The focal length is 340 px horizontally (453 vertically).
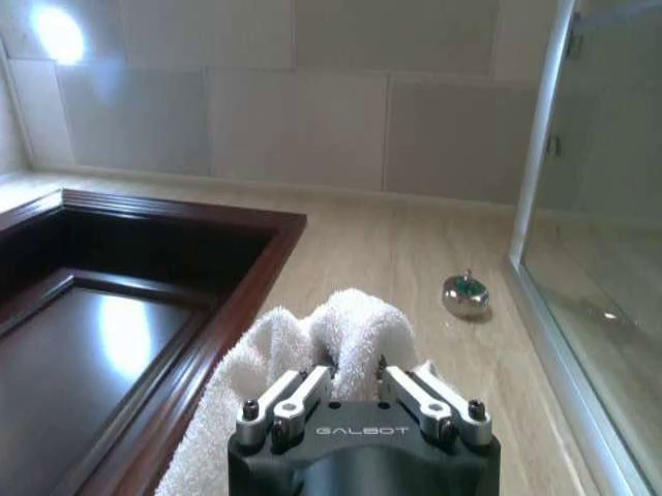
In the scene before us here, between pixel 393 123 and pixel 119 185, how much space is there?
3.274 ft

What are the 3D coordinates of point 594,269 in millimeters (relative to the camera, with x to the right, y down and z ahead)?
(419, 22, 541)

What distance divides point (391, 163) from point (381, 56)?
24.5cm

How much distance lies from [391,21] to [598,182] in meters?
0.650

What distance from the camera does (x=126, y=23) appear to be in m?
1.129

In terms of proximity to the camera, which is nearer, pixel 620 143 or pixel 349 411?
pixel 349 411

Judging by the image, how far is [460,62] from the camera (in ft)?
3.179

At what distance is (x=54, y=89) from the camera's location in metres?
1.261

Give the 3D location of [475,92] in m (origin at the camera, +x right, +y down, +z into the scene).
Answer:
(0.411, -0.347, 0.982)

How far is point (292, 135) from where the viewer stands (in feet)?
3.734

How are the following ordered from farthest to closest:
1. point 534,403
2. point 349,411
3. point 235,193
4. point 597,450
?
point 235,193 → point 534,403 → point 597,450 → point 349,411

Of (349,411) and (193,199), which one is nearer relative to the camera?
(349,411)

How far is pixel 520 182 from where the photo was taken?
3.371 ft

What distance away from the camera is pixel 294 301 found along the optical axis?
0.682 meters

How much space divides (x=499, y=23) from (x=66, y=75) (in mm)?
1462

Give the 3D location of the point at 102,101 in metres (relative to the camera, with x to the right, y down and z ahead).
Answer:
(-0.848, -0.411, 1.234)

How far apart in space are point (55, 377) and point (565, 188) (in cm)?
102.7

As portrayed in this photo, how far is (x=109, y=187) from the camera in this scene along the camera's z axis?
1.212 meters

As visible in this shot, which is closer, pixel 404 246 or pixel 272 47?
pixel 404 246

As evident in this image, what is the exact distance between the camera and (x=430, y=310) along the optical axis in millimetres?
669

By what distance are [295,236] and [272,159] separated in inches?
14.30

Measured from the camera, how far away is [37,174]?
1.333m

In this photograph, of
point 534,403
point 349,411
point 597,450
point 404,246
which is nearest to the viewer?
point 349,411
